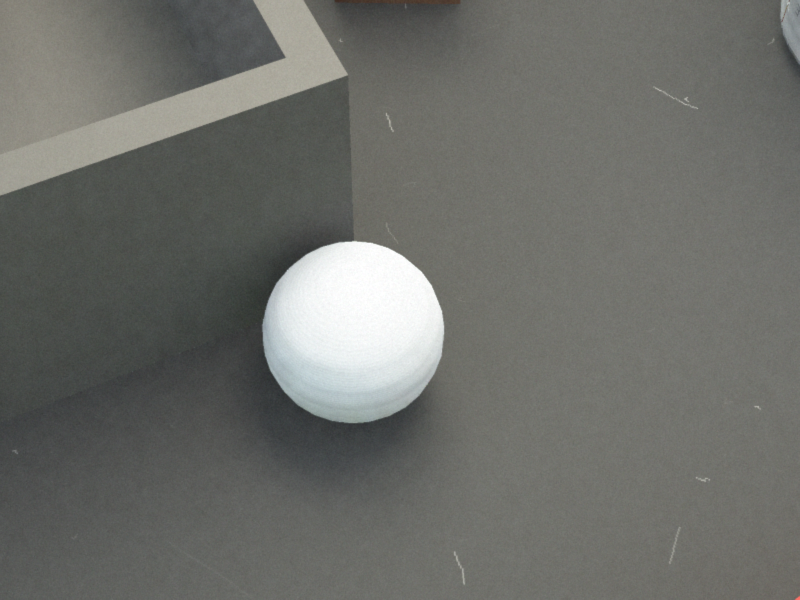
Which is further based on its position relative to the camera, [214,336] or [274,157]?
[214,336]

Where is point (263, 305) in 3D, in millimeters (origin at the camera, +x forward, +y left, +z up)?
(318, 32, -1)

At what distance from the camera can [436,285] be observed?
32.9 centimetres

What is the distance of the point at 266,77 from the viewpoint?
265 mm

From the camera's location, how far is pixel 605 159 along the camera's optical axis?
1.149 ft

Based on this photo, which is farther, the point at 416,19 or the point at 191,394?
the point at 416,19

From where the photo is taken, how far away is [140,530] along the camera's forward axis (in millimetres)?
294

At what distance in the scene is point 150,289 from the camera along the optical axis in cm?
29.3

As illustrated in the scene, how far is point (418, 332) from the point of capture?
0.931 ft

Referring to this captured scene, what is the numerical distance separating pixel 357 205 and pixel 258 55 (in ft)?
0.202

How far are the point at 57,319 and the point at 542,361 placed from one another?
111 millimetres

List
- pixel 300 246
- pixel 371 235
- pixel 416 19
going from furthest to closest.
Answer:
pixel 416 19 → pixel 371 235 → pixel 300 246

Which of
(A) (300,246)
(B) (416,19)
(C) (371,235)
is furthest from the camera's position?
(B) (416,19)

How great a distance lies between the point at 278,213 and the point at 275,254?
0.048 feet

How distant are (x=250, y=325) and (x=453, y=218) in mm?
58

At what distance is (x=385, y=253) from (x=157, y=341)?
5.9 centimetres

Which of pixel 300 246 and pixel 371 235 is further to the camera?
pixel 371 235

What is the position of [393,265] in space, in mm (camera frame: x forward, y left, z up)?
(287, 1, 7)

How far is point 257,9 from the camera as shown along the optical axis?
276mm

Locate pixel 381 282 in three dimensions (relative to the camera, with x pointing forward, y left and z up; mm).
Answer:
(282, 4, 4)

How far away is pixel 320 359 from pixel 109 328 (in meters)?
0.051

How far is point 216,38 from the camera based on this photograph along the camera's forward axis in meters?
0.328

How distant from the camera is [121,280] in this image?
0.937ft
